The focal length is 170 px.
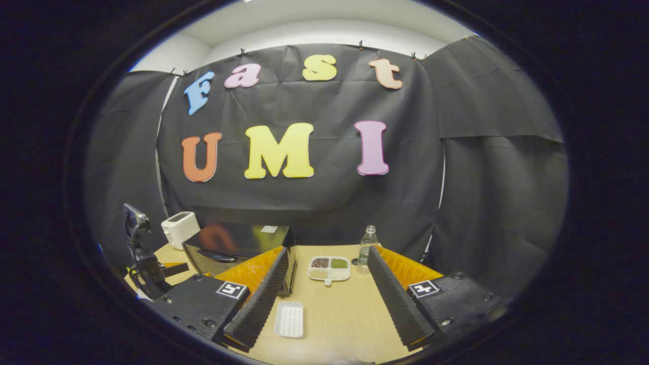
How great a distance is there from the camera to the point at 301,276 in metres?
0.51

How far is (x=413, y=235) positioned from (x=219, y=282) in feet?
3.20

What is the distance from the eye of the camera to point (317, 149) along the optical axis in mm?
746

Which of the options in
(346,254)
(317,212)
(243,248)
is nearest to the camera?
(243,248)

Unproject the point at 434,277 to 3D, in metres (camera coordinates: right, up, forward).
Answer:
(0.074, -0.070, 0.074)

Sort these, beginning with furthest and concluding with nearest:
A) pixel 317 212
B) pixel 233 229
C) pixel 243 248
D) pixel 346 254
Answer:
pixel 317 212, pixel 346 254, pixel 233 229, pixel 243 248

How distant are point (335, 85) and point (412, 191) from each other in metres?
0.74

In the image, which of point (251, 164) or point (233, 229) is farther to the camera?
point (251, 164)

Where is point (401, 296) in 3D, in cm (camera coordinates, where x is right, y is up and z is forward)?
(4.3, -7.1, 6.4)

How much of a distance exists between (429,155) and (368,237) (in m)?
0.60

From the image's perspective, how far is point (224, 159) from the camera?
720mm

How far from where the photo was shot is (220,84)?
24.80 inches

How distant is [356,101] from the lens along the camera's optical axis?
70.0 centimetres

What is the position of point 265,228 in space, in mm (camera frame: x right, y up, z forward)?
(-210, -173, 532)

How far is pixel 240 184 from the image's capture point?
2.448ft

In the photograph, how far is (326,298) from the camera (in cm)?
39.2

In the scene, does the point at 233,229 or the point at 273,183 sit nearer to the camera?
the point at 233,229

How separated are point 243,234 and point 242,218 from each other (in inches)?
12.81

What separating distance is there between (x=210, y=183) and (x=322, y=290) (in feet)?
2.63

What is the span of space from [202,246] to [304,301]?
0.37 m

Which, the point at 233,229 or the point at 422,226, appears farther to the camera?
the point at 422,226

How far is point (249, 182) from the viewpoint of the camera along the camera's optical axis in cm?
74.9

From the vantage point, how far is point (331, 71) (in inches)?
26.47
